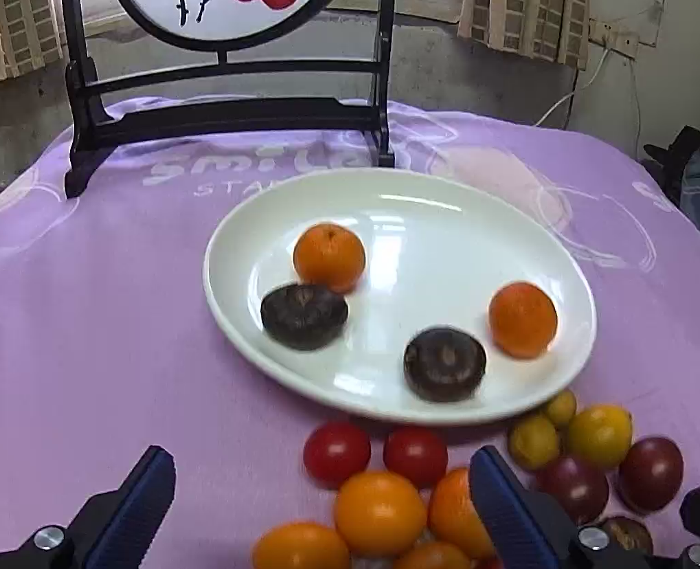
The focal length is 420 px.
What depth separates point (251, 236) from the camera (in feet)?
0.96

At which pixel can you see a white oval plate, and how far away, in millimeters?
(396, 205), 351 millimeters

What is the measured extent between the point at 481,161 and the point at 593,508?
0.39m

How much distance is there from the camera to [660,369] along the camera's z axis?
0.814ft

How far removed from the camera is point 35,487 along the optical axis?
0.497 feet

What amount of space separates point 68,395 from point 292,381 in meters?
0.14

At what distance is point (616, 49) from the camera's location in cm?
90.9

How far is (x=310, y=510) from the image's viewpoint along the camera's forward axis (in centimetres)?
16.8

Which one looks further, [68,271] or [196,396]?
[68,271]

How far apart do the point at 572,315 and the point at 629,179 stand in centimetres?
38.1

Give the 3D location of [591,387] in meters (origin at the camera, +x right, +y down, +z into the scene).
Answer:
(0.157, 0.061, 0.235)

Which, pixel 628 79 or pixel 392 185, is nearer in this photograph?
pixel 392 185

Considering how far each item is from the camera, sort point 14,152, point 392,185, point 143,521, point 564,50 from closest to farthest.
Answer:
point 143,521
point 392,185
point 564,50
point 14,152

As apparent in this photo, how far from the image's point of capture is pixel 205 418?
19.9 centimetres

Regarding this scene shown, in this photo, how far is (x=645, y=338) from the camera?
0.27 meters

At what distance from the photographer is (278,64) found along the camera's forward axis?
401 mm

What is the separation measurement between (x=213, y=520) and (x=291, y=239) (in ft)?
0.67

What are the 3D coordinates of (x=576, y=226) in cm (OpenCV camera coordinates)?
(22.3, -6.3, 37.2)
